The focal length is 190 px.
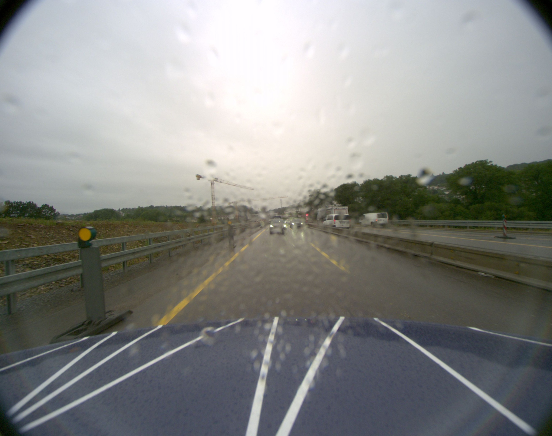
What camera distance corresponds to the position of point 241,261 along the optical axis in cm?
772

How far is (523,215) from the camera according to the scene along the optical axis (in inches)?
3060

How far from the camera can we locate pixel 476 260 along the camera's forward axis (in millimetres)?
4979

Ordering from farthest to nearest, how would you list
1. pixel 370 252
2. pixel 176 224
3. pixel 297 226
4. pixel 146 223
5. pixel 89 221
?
pixel 297 226 > pixel 176 224 > pixel 146 223 > pixel 89 221 > pixel 370 252

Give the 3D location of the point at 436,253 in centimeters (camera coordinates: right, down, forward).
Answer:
(511, 108, 621)

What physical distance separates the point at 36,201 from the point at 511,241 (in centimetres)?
11258

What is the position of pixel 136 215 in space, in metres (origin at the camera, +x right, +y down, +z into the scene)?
(-12.89, -0.41, 17.78)

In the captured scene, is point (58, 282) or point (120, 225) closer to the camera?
point (58, 282)

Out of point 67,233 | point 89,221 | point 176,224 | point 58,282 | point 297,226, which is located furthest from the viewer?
point 297,226

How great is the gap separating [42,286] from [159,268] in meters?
3.43

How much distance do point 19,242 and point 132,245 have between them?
7.20 meters

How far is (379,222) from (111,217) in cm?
2915

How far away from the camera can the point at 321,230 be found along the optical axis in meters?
21.8

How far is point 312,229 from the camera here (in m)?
26.2

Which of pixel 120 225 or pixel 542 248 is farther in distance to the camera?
pixel 120 225

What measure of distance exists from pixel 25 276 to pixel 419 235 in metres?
23.0

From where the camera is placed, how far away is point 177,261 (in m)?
8.25

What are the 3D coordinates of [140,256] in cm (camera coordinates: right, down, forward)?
(-454, 120, 646)

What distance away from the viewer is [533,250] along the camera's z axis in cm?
854

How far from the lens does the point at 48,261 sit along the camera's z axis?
3972 millimetres

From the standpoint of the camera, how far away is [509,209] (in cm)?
7964

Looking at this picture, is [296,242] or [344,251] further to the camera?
[296,242]

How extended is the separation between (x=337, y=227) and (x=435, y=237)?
24.5 ft
